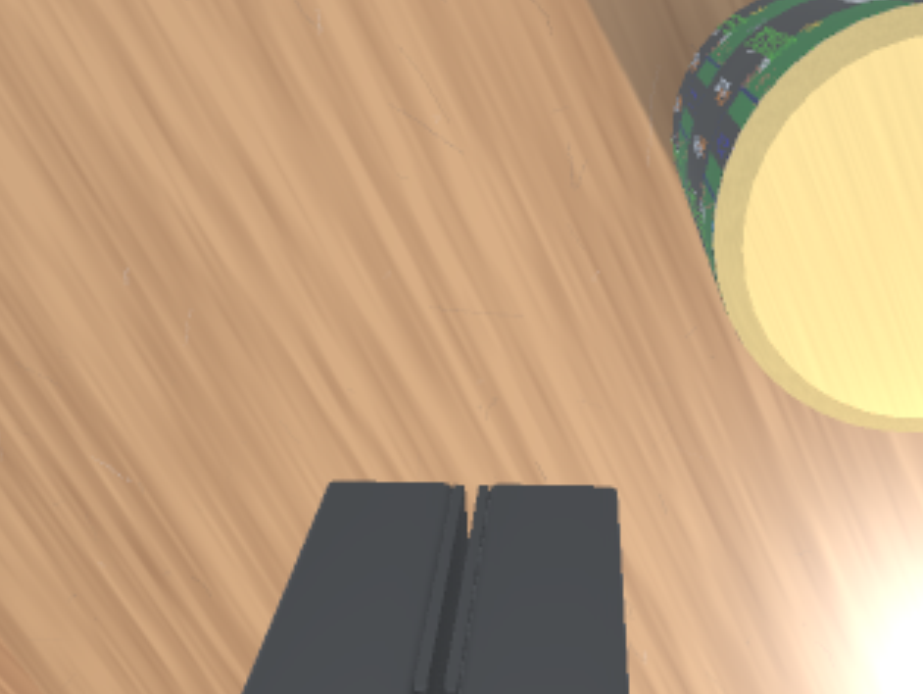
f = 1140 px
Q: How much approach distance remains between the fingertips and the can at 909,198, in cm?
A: 9.1
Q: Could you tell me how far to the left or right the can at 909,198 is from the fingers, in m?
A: 0.054 to the right
